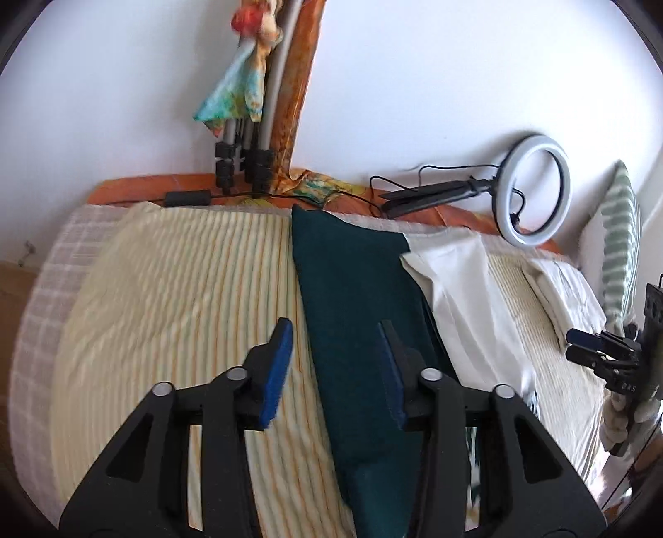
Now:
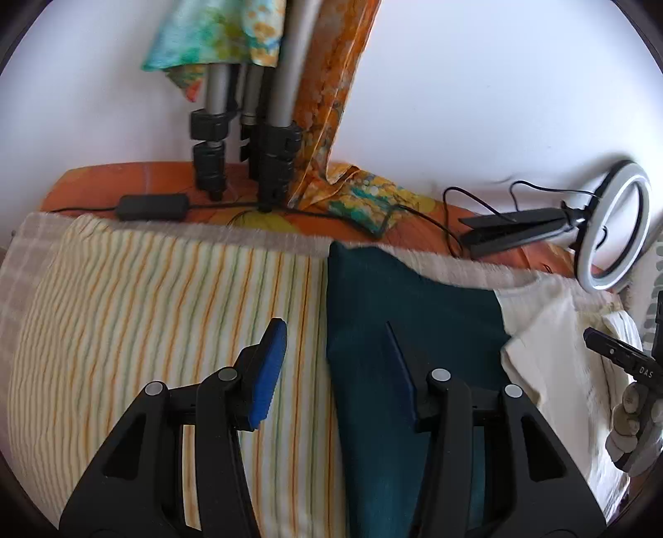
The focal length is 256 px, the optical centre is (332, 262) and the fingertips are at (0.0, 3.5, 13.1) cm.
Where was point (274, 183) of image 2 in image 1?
[261, 180]
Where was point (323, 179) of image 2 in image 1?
[288, 177]
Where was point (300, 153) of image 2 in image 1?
[275, 163]
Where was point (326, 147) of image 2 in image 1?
[288, 159]
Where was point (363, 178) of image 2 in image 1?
[313, 176]
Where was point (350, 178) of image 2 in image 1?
[305, 177]
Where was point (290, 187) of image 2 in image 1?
[270, 182]
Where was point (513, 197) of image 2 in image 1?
[419, 177]
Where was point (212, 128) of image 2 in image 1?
[229, 151]
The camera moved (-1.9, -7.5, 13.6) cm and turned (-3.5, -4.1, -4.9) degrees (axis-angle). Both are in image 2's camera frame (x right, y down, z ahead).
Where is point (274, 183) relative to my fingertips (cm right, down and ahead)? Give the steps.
Same point in image 1: (261, 180)
Lens distortion: too large to triangulate
Depth by eye ~ 17.3 cm
Right of the camera ~ -4.1 cm
Down from the camera ~ -5.6 cm
From the fingertips = (right, down, depth) - fingertips = (-4.1, -5.6, 17.3) - (0.0, 3.5, 13.1) = (-4.1, -9.1, 4.2) cm
Would closing now pinch that exact spot? no
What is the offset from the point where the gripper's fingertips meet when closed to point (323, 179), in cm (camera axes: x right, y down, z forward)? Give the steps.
Same point in image 1: (288, 177)
Lens distortion: too large to triangulate
Depth by eye ~ 19.9 cm
Right of the camera ~ -0.7 cm
Down from the camera ~ -6.7 cm
From the fingertips = (right, down, depth) - fingertips = (-0.7, -6.7, 19.9) - (0.0, 3.5, 13.1) = (-0.7, -10.2, 6.8) cm
Would closing now pinch that exact spot? no
